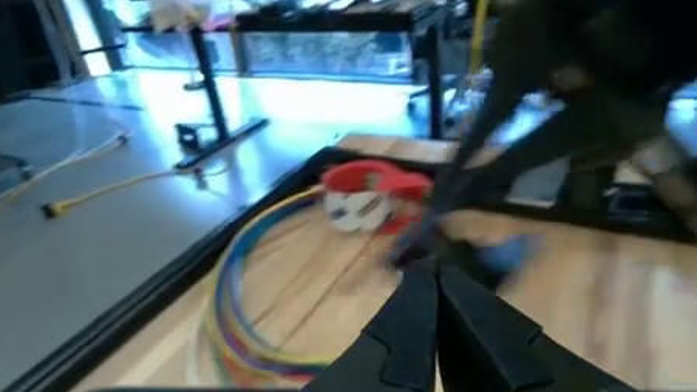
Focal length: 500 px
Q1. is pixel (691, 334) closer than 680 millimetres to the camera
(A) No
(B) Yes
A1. (B) Yes

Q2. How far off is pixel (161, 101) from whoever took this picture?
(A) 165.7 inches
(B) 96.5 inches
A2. (A) 165.7 inches

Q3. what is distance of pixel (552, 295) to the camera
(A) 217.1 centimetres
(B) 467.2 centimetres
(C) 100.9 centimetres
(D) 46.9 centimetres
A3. (D) 46.9 centimetres

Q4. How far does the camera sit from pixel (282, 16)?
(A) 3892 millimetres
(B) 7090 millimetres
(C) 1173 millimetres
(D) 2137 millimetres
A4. (D) 2137 millimetres

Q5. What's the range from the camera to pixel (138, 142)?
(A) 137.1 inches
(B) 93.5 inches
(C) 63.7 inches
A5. (A) 137.1 inches

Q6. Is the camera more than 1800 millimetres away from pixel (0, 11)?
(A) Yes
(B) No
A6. (A) Yes

